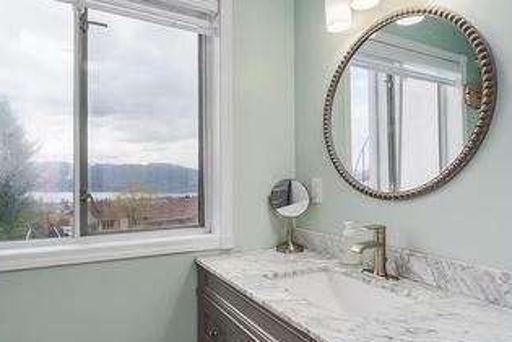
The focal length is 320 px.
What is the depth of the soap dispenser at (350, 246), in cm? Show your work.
Edges: (350, 221), (350, 265)
Physical size ≈ 18.7 cm
Size in pixels = 265 - 221 = 44 px
Distance = focal length * physical size / size in pixels = 320 * 18.7 / 44 = 136.0 cm
